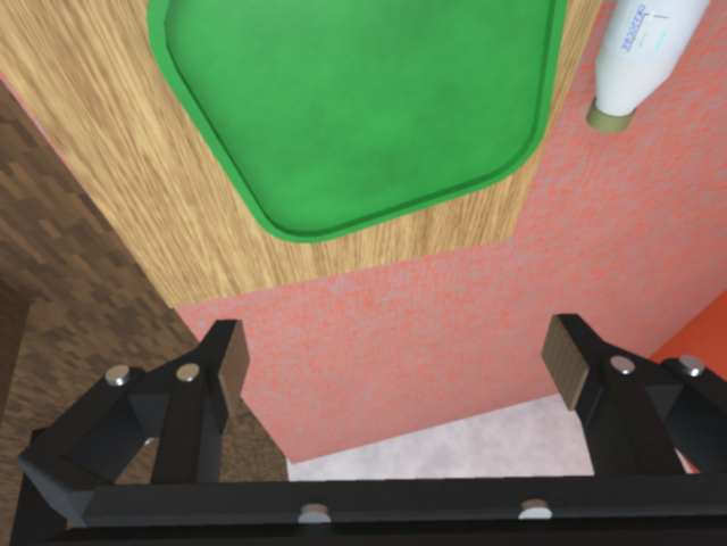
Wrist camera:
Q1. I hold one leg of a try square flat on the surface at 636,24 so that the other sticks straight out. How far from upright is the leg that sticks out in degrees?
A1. 63

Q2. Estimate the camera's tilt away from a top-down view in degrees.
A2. 55

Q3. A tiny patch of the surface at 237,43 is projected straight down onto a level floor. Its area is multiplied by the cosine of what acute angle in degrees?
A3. 0

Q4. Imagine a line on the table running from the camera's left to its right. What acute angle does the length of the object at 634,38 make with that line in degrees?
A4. 87

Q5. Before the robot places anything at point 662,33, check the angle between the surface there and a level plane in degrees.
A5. 25

